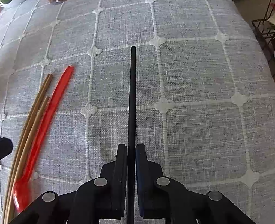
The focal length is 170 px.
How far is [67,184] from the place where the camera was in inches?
5.60

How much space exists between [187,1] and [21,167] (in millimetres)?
282

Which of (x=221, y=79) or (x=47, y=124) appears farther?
(x=47, y=124)

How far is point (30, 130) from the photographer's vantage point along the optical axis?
0.160 metres

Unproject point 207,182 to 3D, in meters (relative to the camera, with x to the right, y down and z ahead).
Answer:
(0.058, 0.058, 0.121)

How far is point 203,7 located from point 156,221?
0.761 feet

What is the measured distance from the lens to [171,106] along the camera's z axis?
14.5 centimetres

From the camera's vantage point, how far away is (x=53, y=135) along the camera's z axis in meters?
0.159

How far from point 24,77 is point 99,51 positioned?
0.116 m

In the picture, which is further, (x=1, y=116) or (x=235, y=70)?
(x=1, y=116)

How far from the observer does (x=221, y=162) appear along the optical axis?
4.84 inches

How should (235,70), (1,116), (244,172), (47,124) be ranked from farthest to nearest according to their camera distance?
(1,116) > (47,124) > (235,70) > (244,172)

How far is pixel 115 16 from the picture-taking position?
184 millimetres

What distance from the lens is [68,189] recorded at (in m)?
0.141

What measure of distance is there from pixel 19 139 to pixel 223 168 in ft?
0.695

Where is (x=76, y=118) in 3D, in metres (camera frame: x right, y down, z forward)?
(-0.060, 0.006, 0.159)

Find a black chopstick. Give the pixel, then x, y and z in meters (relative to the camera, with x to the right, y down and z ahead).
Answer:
[131,100], at (-0.005, -0.010, 0.141)

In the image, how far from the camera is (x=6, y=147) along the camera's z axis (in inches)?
5.09
